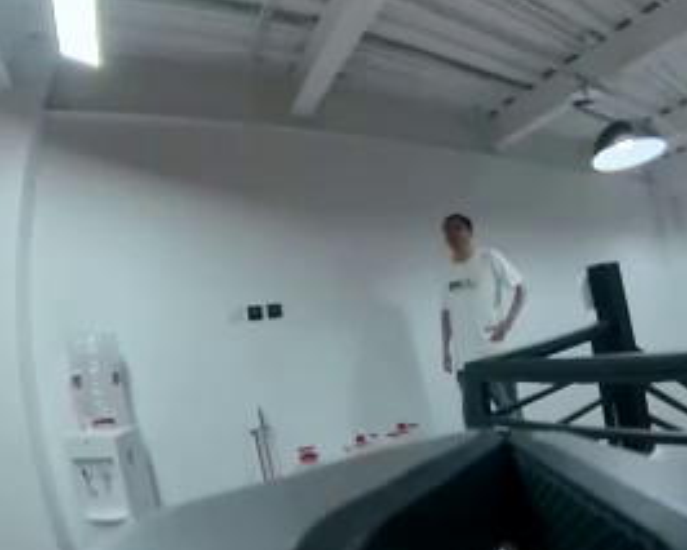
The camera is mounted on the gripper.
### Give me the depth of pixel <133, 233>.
Approx. 212.8 cm

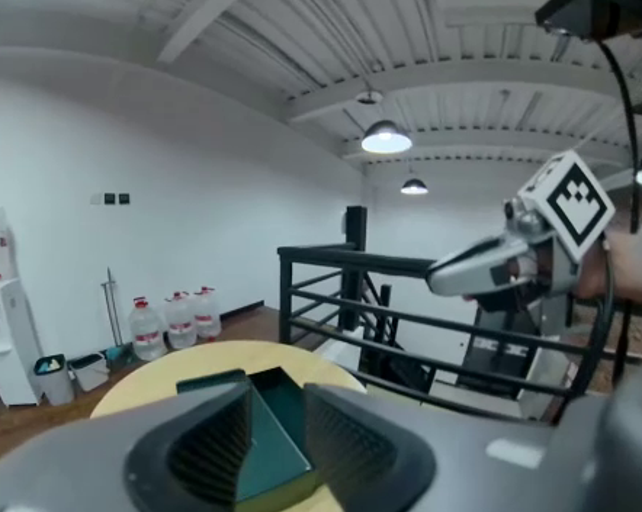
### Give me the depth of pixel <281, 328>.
Approx. 111.3 cm

